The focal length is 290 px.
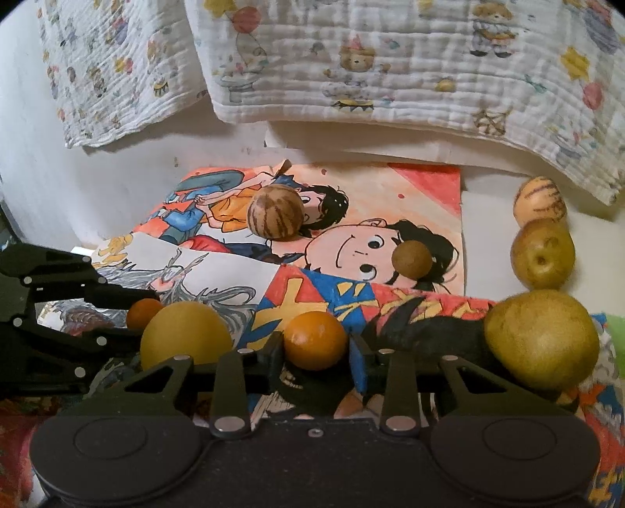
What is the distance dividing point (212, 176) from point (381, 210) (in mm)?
236

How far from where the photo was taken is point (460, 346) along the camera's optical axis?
155 mm

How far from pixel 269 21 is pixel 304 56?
0.05m

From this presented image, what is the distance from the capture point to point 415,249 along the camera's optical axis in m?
0.19

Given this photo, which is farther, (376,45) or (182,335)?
(376,45)

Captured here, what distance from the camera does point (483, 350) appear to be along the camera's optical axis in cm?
15.0

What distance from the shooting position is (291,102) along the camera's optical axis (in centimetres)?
22.8

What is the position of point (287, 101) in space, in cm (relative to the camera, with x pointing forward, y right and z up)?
(22.7, -2.6, 14.9)

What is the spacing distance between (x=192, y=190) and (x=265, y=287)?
221 mm

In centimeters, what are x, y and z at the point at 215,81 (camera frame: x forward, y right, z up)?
(21.2, -9.2, 16.9)

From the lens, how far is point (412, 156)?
26.3 centimetres

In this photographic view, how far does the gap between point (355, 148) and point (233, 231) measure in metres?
0.15

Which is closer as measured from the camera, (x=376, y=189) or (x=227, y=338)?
(x=227, y=338)

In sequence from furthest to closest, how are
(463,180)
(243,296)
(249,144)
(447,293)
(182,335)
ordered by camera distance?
(249,144)
(463,180)
(243,296)
(447,293)
(182,335)

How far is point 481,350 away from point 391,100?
0.697ft

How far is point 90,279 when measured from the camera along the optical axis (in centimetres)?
16.8

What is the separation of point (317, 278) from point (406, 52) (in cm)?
20.3

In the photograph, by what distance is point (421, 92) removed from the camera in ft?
0.68

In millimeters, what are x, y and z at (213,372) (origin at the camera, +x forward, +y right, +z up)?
(85, -33, -33)

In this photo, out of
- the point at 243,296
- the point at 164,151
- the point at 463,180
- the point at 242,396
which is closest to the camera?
the point at 242,396

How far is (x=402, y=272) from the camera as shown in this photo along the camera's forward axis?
7.90 inches

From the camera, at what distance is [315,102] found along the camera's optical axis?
229 mm

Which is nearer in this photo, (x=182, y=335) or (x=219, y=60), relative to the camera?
(x=182, y=335)
